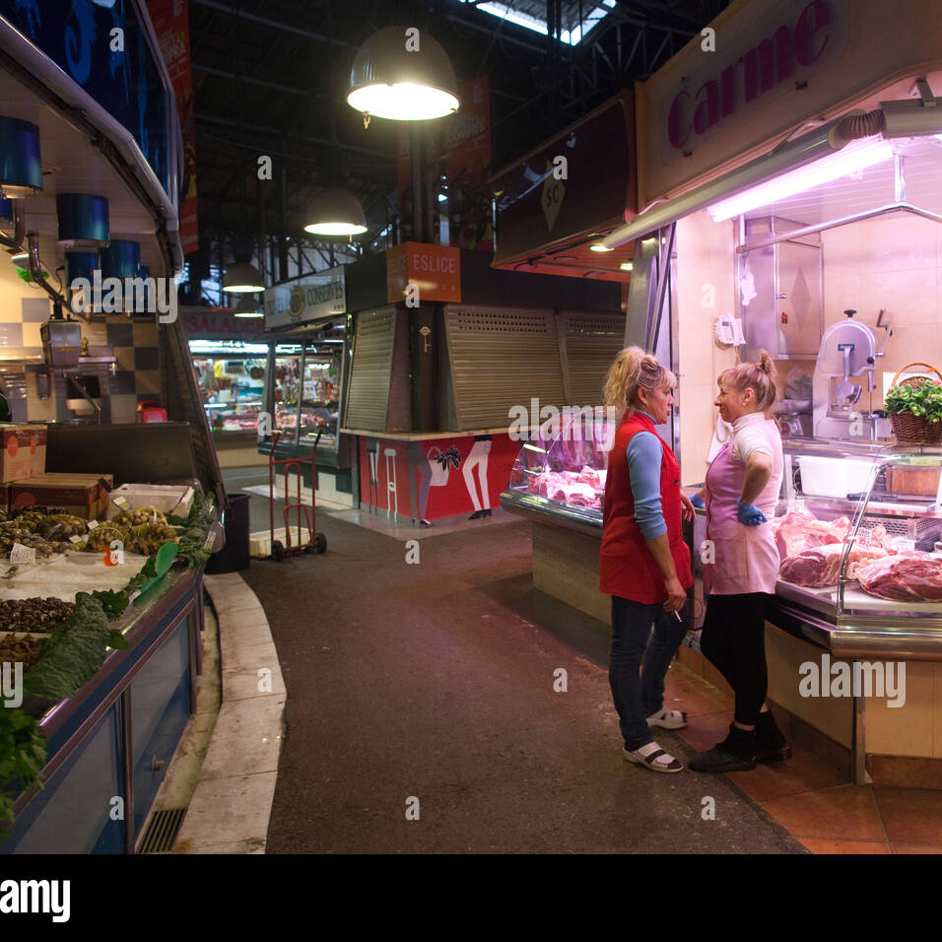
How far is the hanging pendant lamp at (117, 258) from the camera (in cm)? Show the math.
Edge pixels: (100, 258), (140, 258)
True span ≈ 30.1 cm
Span in pixels = 140 - 100 = 40 px
Focal length ≈ 780 px
Distance from the camera = focal length · true span / span in pixels = 780 · 30.1 / 40 = 587.0 cm
